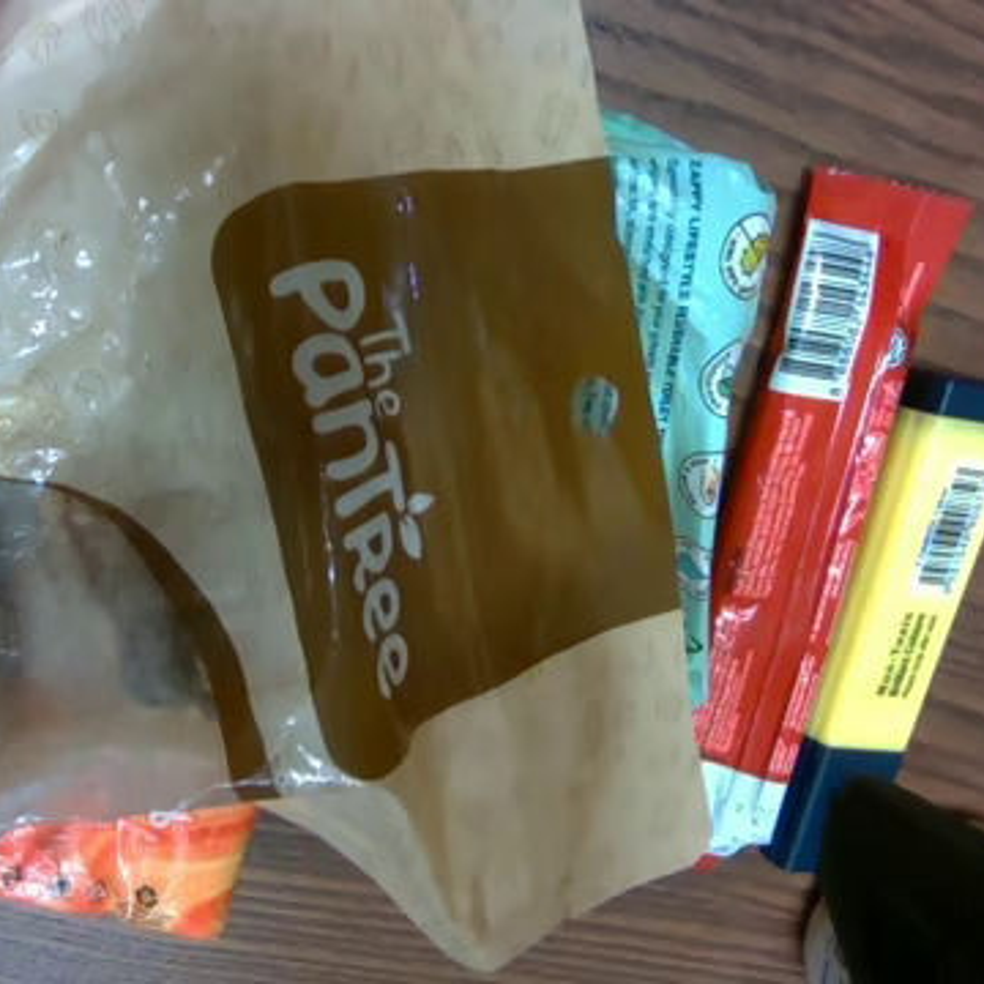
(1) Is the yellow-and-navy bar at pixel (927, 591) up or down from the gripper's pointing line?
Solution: down
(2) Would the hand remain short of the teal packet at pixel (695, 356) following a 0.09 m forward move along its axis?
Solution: no
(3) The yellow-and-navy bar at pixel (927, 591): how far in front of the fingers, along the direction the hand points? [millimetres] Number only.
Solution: 89
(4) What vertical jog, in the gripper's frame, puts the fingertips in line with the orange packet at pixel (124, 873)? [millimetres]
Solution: down by 65
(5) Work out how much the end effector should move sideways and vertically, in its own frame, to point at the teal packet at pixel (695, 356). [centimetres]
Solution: right by 4.6, up by 3.2
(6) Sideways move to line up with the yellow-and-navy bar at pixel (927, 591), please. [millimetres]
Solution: right by 111
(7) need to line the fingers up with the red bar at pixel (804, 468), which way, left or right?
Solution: right
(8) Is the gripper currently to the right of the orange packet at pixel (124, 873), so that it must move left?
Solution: yes
